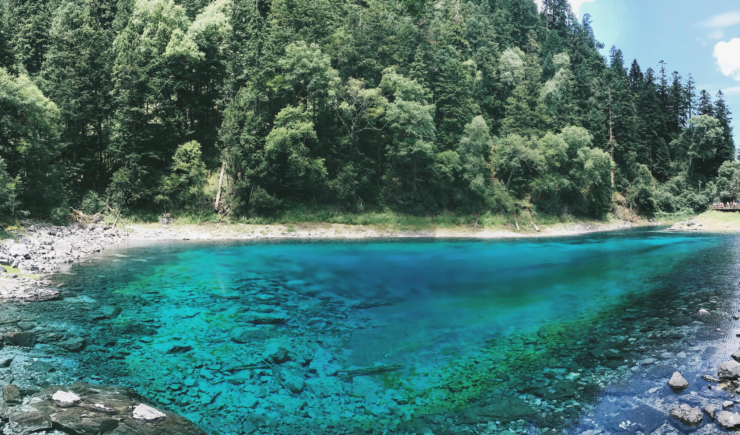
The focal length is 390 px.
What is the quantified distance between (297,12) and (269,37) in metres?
6.69

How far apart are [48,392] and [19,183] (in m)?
26.5

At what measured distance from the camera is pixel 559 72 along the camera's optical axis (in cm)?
6856

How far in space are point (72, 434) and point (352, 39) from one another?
4398 centimetres

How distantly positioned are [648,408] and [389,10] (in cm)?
5419

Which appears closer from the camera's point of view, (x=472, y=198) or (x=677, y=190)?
(x=472, y=198)

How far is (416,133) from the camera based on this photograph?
137 ft

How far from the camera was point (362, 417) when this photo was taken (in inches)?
284

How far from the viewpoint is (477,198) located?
47.8 metres

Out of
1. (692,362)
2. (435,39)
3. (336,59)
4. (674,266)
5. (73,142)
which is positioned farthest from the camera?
(435,39)

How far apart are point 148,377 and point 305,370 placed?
343 cm

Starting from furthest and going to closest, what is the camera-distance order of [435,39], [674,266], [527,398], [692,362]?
[435,39], [674,266], [692,362], [527,398]

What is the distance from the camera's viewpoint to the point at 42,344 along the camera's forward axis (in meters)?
9.86

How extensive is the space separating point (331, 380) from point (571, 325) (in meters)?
8.38

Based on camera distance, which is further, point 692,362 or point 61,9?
point 61,9

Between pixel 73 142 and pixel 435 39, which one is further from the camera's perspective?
pixel 435 39

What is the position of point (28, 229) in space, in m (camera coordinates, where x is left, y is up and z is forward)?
(21.48, -0.75, 24.25)

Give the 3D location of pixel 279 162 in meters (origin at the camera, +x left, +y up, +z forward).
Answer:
(9.48, 5.70, 40.22)

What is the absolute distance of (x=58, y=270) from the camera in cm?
1852

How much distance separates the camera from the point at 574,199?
53.8m

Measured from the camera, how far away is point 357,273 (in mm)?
21203

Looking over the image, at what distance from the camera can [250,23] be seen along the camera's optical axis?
154ft

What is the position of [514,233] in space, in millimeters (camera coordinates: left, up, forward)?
(-16794, -1883, 44844)
